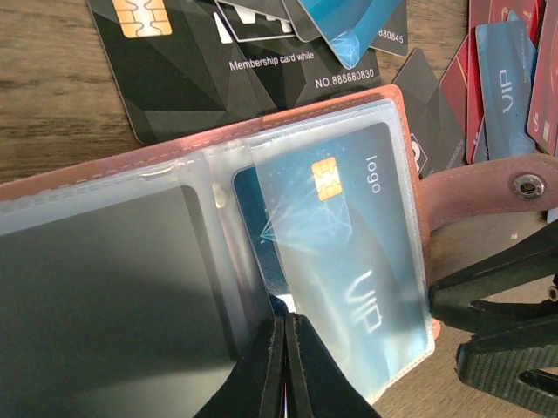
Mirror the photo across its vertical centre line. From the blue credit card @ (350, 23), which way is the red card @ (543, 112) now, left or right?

Left.

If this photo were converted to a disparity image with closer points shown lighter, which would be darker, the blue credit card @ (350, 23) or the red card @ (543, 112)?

The red card.

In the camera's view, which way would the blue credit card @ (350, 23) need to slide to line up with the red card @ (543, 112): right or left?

Right.

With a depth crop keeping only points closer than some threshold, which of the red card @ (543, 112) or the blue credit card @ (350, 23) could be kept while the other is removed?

The blue credit card.

